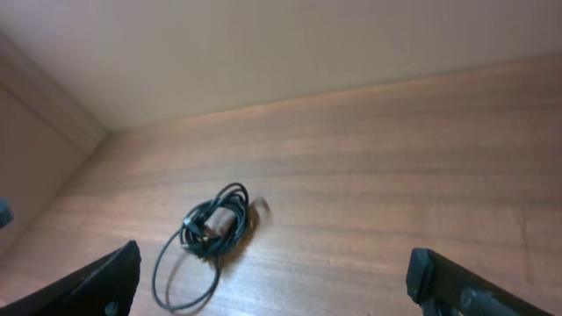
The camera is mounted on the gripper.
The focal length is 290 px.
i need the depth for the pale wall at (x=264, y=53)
60.7 cm.
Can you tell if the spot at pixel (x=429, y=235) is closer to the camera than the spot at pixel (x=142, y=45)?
Yes.
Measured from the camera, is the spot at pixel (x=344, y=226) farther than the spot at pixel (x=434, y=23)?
No.
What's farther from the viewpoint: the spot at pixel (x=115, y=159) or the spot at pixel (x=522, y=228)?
The spot at pixel (x=115, y=159).
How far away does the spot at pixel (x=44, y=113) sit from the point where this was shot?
85.6 cm.
